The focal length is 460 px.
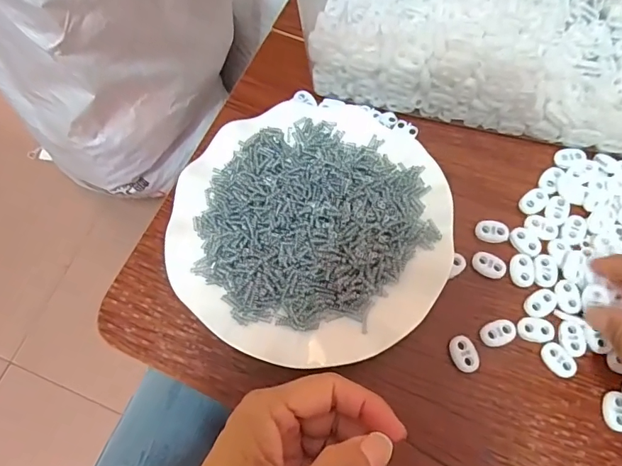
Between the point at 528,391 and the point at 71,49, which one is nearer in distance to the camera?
the point at 528,391

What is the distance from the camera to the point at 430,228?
0.309m

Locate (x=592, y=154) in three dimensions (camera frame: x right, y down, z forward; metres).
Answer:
(0.210, -0.059, 0.345)

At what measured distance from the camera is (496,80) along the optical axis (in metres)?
0.306

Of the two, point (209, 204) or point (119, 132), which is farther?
point (119, 132)

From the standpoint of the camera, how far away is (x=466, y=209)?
331 mm

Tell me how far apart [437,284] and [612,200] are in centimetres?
14.5

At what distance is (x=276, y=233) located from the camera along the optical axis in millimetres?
309

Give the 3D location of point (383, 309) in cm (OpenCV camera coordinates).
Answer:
(4.6, 4.9, 29.2)

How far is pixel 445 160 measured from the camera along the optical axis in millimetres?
349

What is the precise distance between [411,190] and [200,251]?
0.491 ft

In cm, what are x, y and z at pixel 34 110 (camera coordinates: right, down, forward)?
(-38.7, -17.1, 63.4)

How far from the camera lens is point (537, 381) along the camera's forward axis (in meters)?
0.291

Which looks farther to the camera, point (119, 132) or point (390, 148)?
point (119, 132)

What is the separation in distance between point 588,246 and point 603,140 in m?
0.079

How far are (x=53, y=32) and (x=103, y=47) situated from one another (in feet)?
0.212

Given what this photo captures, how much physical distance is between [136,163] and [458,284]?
0.553 metres

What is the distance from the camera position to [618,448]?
0.277 m

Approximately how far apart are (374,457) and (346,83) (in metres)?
0.259

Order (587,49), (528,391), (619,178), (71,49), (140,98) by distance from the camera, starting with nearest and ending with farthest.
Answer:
(528,391)
(619,178)
(587,49)
(71,49)
(140,98)

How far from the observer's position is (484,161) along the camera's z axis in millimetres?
353

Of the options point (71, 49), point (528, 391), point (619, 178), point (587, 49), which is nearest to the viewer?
point (528, 391)

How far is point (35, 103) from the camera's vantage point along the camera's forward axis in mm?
620
